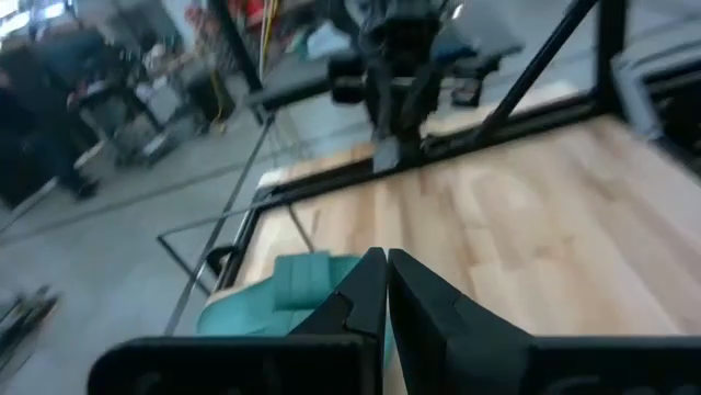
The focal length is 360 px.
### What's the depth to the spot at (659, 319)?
It's roughly 0.378 meters from the lens.

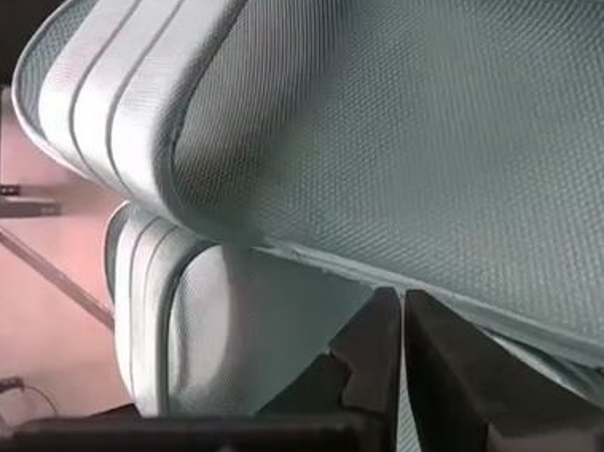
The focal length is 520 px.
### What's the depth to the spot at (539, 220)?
It's roughly 0.119 meters from the lens.

